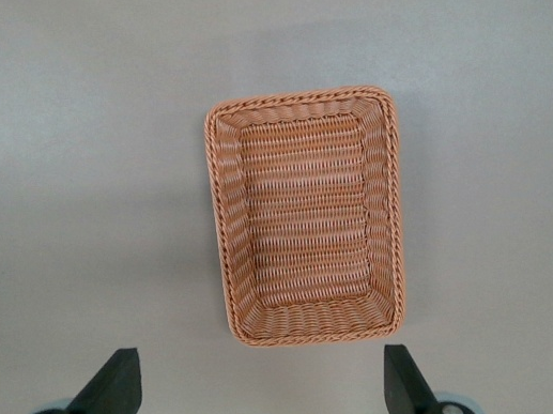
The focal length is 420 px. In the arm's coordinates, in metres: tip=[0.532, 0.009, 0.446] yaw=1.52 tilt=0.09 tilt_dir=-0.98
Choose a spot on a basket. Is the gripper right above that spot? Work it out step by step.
Basket: pixel (303, 163)
Going straight down, the gripper lands at: (301, 192)
Offset right in the image ≈ 0.003 m
Offset up in the image ≈ 0.043 m
Image right, in the arm's axes = (cos(yaw), sin(yaw)) = (cos(1.52), sin(1.52)) = (0.051, 0.999)
Image up, in the arm's axes = (-sin(yaw), cos(yaw)) = (-0.999, 0.051)
Move = offset right × image right + offset up × image up = 0.003 × (0.051, 0.999) + 0.043 × (-0.999, 0.051) = (-0.043, 0.005) m
New position = tip + move = (0.532, 0.009) + (-0.043, 0.005) = (0.489, 0.014) m
Distance to move = √((-0.043)² + 0.005²) = 0.043 m
Lined up (within 0.02 m)? 0.043 ≥ 0.02, so no
